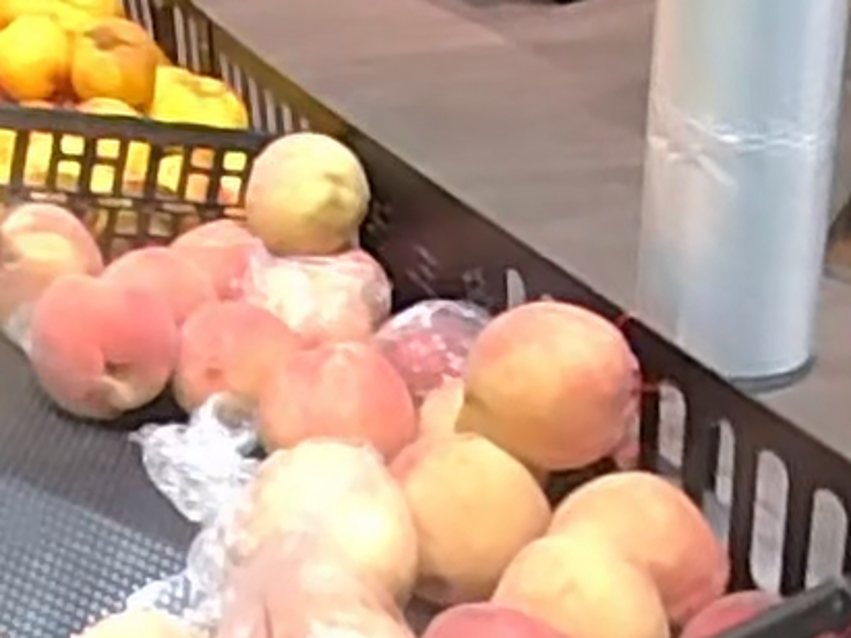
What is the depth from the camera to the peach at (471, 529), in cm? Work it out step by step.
Opposite edges: (454, 432), (454, 604)
Physical size parallel to the image plane ≈ 7.7 cm
Apparent size = 604 - 432 = 172 px
Focal length ≈ 1420 px
Depth = focal length × physical size / apparent size = 1420 × 7.7 / 172 = 63.6 cm
